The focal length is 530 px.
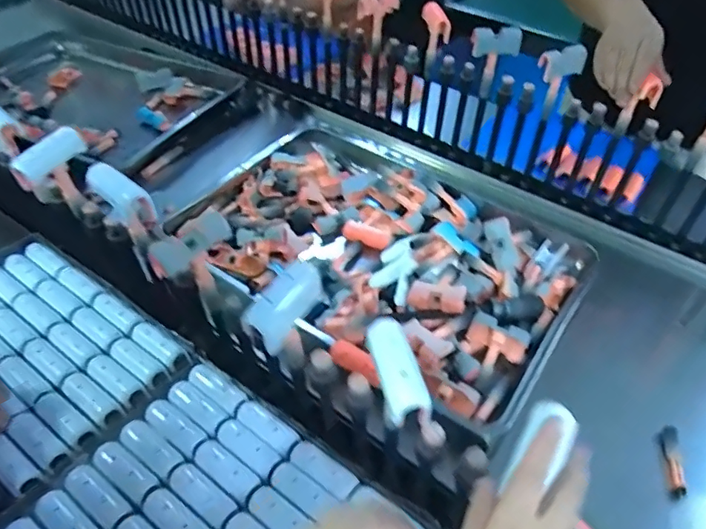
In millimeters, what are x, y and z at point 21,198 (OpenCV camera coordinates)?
(-754, -150, 1230)

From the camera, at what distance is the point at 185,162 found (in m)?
1.025

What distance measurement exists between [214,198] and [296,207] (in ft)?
0.462

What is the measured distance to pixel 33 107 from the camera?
1.103 metres

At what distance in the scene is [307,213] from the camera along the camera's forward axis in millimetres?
880

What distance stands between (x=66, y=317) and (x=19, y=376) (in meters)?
0.088

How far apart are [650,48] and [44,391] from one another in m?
0.882

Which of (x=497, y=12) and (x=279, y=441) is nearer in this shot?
(x=279, y=441)

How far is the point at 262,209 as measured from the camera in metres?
0.865

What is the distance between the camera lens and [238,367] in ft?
2.129

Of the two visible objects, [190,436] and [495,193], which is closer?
[190,436]

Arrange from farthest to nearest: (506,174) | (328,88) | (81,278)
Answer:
(328,88) > (506,174) > (81,278)

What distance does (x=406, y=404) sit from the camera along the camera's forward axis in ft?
1.215

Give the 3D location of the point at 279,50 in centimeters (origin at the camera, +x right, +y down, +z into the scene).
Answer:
(-15.7, -46.2, 114.7)

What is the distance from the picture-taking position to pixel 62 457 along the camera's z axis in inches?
21.95

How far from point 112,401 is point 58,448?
68mm

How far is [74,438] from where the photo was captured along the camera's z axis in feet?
1.872

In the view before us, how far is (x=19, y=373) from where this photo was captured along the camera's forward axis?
2.066 ft

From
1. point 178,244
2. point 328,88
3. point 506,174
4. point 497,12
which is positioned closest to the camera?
point 178,244

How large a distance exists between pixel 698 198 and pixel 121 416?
843 mm

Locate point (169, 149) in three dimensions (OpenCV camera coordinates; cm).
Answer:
(-33.5, -21.1, 97.7)

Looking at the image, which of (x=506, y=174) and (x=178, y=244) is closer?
(x=178, y=244)

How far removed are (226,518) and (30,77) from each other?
118.2 centimetres
